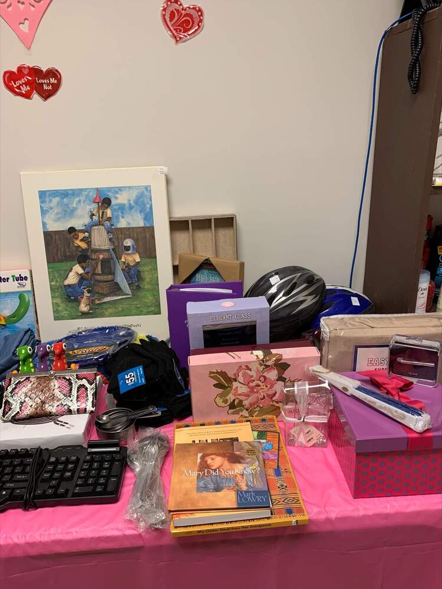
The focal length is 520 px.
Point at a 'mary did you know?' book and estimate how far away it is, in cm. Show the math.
Location: (218, 476)
Opposite edges: (172, 479), (265, 475)
Span in pixels = √((265 − 172)² + (479 − 475)²) = 93 px
Physical span ≈ 17.8 cm
Depth = focal length × physical span ÷ span in pixels = 520 × 17.8 ÷ 93 = 99.5 cm
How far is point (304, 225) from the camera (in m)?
1.629
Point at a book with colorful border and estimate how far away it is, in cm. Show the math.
Location: (275, 481)
Opposite edges: (247, 528), (275, 417)
Span in pixels = √((275 − 247)² + (528 − 417)²) = 114 px
Physical span ≈ 21.5 cm
Depth = focal length × physical span ÷ span in pixels = 520 × 21.5 ÷ 114 = 98.1 cm
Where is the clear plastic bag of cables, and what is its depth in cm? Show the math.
Location: (147, 479)
Opposite edges: (146, 428), (148, 528)
Span in pixels = √((148 − 146)² + (528 − 428)²) = 100 px
Physical span ≈ 19.7 cm
Depth = focal length × physical span ÷ span in pixels = 520 × 19.7 ÷ 100 = 102.4 cm
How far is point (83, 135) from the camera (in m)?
1.494
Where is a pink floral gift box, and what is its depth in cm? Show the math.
Location: (246, 380)
Opposite edges: (192, 396), (318, 360)
Span in pixels = √((318 − 192)² + (396 − 360)²) = 131 px
Physical span ≈ 29.1 cm
Depth = focal length × physical span ÷ span in pixels = 520 × 29.1 ÷ 131 = 115.5 cm
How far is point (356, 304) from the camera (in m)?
1.463
